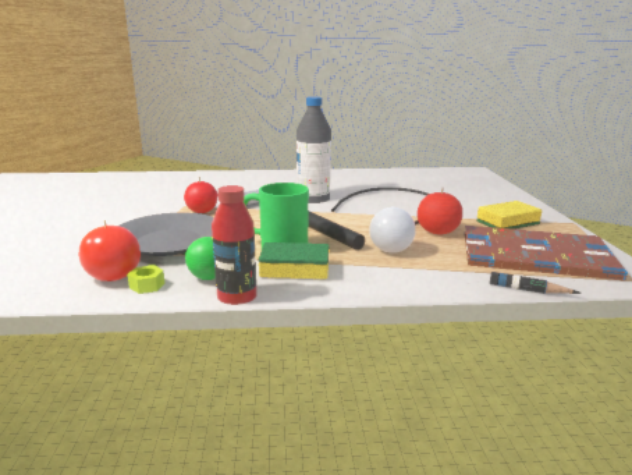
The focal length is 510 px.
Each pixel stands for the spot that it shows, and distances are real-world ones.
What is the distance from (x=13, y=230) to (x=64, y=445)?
753mm

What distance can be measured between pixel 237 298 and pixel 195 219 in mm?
279

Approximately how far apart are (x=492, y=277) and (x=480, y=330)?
4.286 feet

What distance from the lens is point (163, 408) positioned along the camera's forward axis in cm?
144.5

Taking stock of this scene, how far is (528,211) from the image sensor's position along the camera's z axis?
2.803 feet

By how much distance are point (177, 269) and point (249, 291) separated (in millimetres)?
144

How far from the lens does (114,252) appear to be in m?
0.624

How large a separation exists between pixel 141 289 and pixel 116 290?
0.037 m

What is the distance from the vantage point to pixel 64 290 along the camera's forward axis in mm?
633

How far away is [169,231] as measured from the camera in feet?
2.670

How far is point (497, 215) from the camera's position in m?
0.838

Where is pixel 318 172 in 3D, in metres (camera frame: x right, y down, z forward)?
(0.004, -0.123, 0.960)

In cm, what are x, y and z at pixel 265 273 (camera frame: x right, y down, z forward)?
(-6.7, 4.8, 66.6)

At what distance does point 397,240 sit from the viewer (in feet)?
2.350

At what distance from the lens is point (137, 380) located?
156.3 cm

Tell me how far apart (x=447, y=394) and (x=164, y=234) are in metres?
1.076

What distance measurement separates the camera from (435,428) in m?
1.392

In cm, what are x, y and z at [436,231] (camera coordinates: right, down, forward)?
(19.0, -0.8, 80.5)
